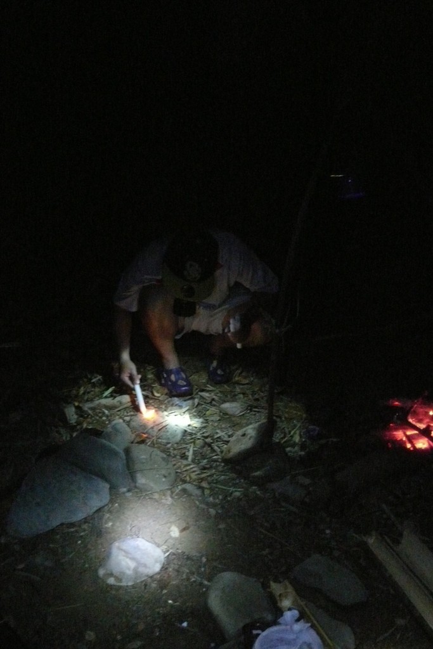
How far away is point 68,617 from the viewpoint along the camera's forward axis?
2518 millimetres

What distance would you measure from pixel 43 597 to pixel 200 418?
2182 millimetres

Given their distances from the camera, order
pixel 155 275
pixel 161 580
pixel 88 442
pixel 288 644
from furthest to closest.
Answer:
1. pixel 155 275
2. pixel 88 442
3. pixel 161 580
4. pixel 288 644

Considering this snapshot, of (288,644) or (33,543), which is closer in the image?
(288,644)

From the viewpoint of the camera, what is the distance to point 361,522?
10.4ft

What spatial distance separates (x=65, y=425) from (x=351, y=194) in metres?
3.71

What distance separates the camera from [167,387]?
488 cm

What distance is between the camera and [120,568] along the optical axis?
279 cm

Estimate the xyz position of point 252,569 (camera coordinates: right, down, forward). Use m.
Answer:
(0.25, 1.68, 2.89)

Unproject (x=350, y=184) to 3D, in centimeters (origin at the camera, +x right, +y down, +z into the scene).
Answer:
(136, -142, 426)

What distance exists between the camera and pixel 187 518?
10.7ft

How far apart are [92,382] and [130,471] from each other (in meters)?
1.57

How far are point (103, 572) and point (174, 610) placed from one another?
0.54 metres

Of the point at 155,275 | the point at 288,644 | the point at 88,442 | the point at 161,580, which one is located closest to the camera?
the point at 288,644

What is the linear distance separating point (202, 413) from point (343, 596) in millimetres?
2262

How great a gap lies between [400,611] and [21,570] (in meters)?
2.44

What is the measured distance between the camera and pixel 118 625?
2.50 metres

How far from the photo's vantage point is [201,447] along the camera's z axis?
159 inches

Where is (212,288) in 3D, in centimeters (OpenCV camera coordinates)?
(-4, -39, 463)

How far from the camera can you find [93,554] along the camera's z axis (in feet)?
9.58

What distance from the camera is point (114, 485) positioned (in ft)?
11.3

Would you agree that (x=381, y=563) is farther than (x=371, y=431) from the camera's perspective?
No

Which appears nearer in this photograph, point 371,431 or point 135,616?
point 135,616
